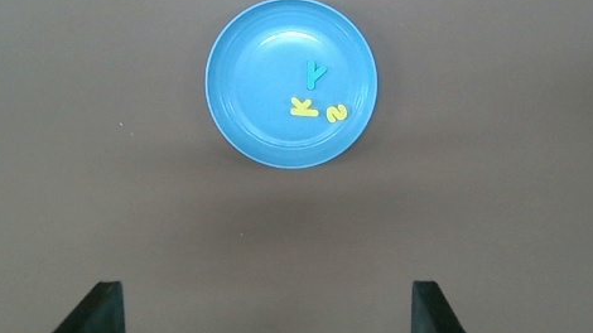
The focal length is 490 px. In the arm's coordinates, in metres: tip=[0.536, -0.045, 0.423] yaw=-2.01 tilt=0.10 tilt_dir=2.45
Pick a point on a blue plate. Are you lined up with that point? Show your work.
Blue plate: at (292, 76)
Where the gripper would land: (300, 95)
Error right in the image ≈ -0.008 m
Error up in the image ≈ 0.023 m
Image right, in the arm's axes = (cos(yaw), sin(yaw)) = (cos(-2.01), sin(-2.01)) = (-0.425, -0.905)
Image up, in the arm's axes = (-sin(yaw), cos(yaw)) = (0.905, -0.425)
Move = error right * image right + error up * image up = -0.008 * (-0.425, -0.905) + 0.023 * (0.905, -0.425) = (0.024, -0.003) m
New position = tip + move = (0.536, -0.045) + (0.024, -0.003) = (0.560, -0.048) m
Length of the move = sqrt(0.024^2 + (-0.003)^2) = 0.024 m
Lined up (within 0.02 m)? 0.024 >= 0.02, so no
